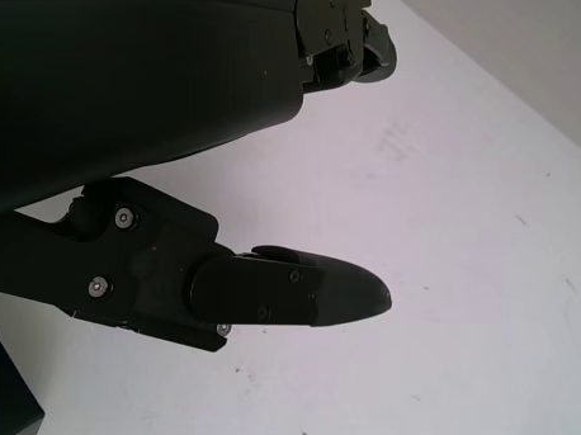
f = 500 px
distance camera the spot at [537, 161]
Along the camera's viewing axis, the spot at [537, 161] is 33.9 centimeters out.

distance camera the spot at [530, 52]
Along the camera's viewing axis, the spot at [530, 52] is 34.8 centimeters out.

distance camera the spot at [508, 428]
Along the camera's viewing axis, the spot at [508, 428] is 21.8 centimeters out.

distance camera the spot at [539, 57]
Along the camera's viewing axis, the spot at [539, 57] is 34.8 centimeters out.

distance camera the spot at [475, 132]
Along the camera's viewing axis, the spot at [475, 132] is 32.6 centimeters out.

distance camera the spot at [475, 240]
Along the camera's viewing axis, the spot at [475, 240] is 27.4 centimeters out.

